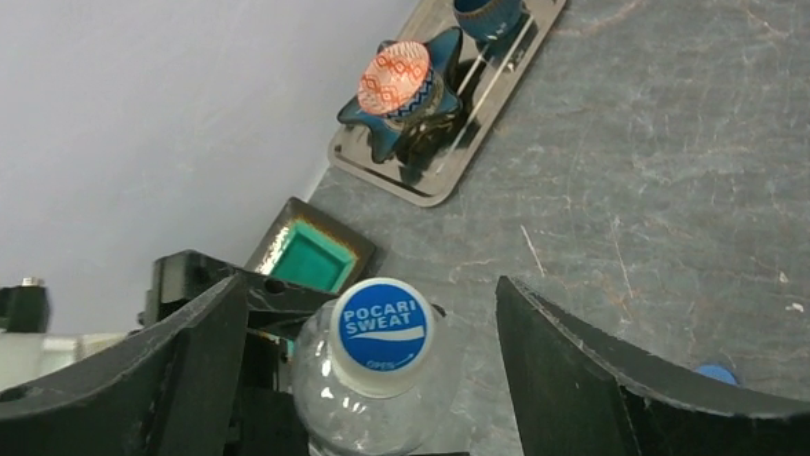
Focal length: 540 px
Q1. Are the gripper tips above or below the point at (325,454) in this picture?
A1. The gripper tips appear above the point at (325,454) in the picture.

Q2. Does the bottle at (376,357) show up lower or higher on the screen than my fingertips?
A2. In the frame, the bottle at (376,357) appears lower than the fingertips.

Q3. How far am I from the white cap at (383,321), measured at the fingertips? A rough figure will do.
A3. About 0.01m straight-line.

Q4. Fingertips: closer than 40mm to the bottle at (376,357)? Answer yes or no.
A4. yes

